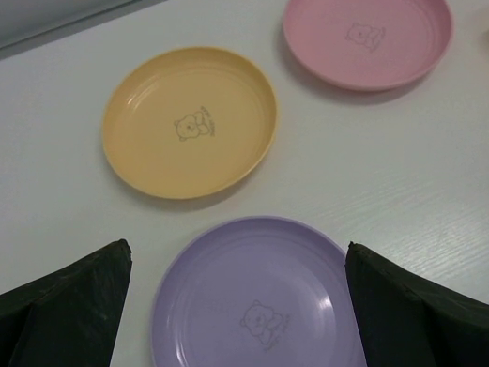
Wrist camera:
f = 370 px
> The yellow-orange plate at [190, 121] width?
197 mm
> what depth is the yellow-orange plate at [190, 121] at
It's about 426 mm away.
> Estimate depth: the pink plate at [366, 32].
Depth: 455 mm.
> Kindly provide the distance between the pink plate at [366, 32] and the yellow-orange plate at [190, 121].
It's about 246 mm.
